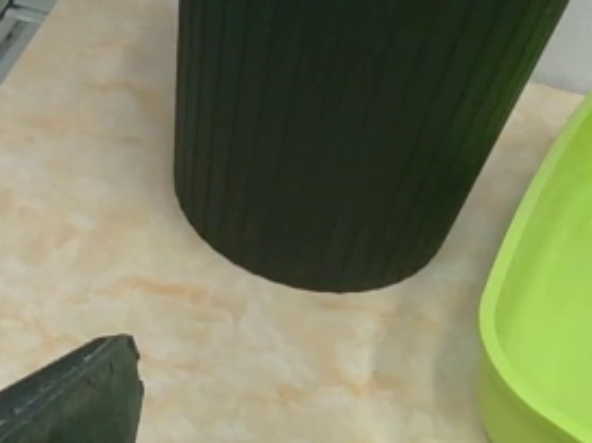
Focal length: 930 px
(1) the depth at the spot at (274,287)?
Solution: around 0.557 m
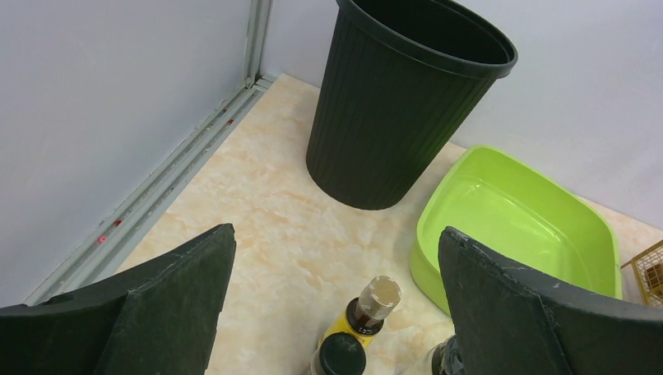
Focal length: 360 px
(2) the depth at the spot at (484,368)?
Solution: around 0.101 m
